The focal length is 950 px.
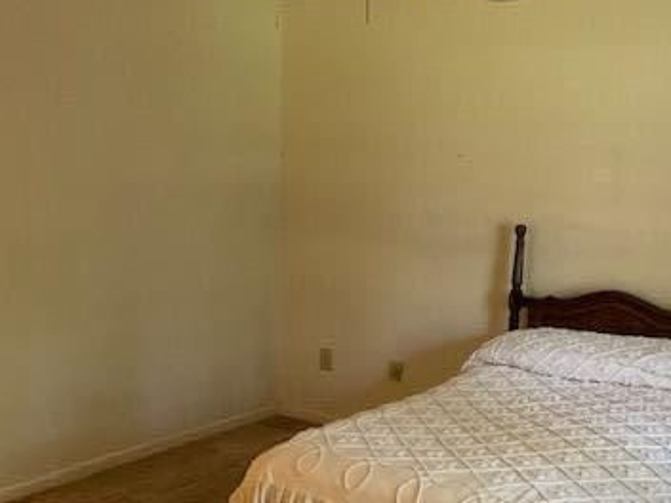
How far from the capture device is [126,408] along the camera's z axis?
4.79 metres

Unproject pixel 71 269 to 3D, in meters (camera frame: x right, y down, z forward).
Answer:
(-1.24, 0.09, 4.49)

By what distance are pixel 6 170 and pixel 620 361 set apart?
2.74 m

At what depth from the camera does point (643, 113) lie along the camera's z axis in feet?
14.0

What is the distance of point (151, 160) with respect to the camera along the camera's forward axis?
4830 millimetres

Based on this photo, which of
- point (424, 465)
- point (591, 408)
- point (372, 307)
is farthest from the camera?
point (372, 307)

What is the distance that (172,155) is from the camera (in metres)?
4.94

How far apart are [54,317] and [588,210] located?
2533mm

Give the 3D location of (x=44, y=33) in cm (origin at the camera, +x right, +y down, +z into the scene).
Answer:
(-129, -96, 430)

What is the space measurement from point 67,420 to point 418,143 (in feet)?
7.33

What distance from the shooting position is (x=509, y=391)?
3.76 m

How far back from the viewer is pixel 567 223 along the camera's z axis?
178 inches

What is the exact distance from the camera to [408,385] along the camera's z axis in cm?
508

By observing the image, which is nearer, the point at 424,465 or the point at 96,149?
the point at 424,465

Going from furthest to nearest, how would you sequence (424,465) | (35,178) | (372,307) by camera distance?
(372,307) → (35,178) → (424,465)

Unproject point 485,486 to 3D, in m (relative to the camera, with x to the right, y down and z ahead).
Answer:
(0.43, 0.67, 2.69)

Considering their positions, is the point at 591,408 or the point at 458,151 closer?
the point at 591,408

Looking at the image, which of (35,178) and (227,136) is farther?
(227,136)

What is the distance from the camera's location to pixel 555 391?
12.3 feet

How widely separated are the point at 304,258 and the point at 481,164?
1260 millimetres

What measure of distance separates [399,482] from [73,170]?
2453 mm

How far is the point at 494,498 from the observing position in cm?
262

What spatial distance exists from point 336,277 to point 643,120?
188 cm
